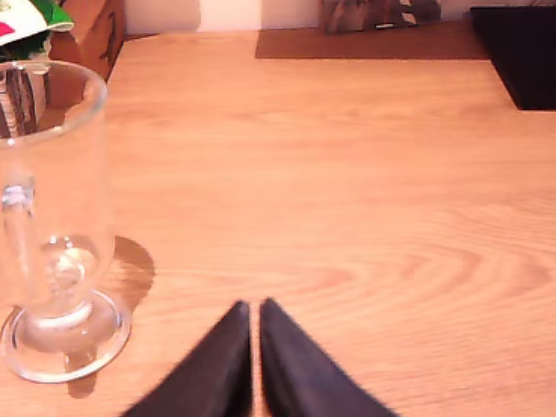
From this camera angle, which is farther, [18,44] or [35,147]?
[18,44]

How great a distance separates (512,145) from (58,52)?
28.8cm

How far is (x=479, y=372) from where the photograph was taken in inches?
11.04

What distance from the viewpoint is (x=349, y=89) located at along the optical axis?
491 mm

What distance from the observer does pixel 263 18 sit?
23.22 inches

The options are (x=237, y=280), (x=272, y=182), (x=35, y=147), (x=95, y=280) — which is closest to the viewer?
(x=35, y=147)

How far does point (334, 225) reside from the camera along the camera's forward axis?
0.358m

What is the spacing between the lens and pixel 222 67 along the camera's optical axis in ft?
1.726

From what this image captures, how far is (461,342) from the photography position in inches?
11.55

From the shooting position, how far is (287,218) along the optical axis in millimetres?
362

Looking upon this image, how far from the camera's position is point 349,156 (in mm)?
414

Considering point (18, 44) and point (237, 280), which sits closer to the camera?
point (237, 280)

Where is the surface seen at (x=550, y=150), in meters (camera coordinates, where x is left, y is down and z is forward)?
(-0.163, -0.035, 0.420)

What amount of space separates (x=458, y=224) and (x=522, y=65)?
0.669ft

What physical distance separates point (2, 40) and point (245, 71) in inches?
7.46

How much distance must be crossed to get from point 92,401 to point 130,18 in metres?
0.400

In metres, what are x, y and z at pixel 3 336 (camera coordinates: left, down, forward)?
(0.117, 0.055, 0.290)

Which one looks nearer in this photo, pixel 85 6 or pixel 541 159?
pixel 541 159

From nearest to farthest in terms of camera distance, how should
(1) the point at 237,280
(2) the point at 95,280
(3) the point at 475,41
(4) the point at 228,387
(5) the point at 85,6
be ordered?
(4) the point at 228,387 → (2) the point at 95,280 → (1) the point at 237,280 → (5) the point at 85,6 → (3) the point at 475,41

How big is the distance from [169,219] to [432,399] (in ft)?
0.534

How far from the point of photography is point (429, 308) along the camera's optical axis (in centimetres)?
30.9

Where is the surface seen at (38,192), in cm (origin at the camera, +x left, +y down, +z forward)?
(7.8, -0.5, 22.0)

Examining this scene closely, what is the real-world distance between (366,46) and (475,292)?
295 millimetres
